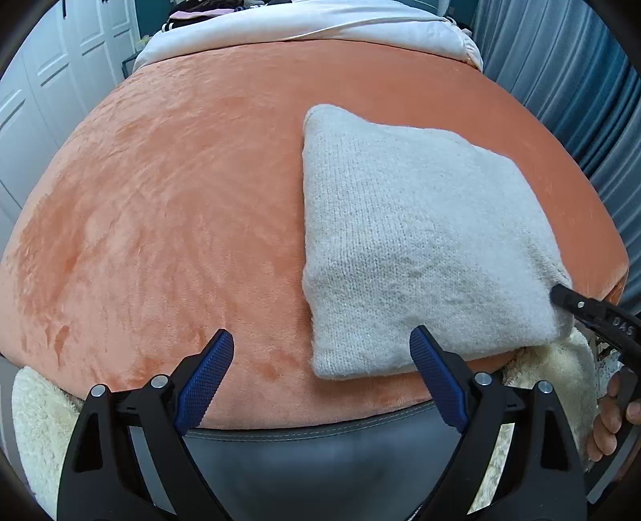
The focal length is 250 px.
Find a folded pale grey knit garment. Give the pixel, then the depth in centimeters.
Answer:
(412,240), 15.2 centimeters

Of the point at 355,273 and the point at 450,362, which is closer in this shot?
the point at 450,362

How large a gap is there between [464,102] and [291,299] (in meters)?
0.691

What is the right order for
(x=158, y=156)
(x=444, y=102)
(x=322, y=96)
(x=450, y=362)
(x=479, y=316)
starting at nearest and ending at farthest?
(x=450, y=362) → (x=479, y=316) → (x=158, y=156) → (x=322, y=96) → (x=444, y=102)

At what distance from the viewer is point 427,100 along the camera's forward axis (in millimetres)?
438

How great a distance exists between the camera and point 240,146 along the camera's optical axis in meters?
0.283

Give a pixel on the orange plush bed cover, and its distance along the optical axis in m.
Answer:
(180, 192), 0.238 m

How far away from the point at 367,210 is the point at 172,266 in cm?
17.3

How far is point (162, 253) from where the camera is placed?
0.654ft

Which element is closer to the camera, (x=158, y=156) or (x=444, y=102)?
(x=158, y=156)

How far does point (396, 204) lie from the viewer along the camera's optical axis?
0.165 meters

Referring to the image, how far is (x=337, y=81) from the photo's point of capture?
425 millimetres

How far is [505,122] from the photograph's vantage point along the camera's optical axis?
0.501 metres

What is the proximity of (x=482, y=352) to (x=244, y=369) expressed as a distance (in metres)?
0.186

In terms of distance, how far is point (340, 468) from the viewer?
0.149m

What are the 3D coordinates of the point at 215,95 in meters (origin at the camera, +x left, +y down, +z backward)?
(0.206, -0.319, -0.366)

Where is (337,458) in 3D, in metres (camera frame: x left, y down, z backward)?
(-0.012, 0.160, -0.154)

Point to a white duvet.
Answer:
[320,20]

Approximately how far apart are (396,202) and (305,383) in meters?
0.147

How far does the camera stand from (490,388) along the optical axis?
0.202 feet
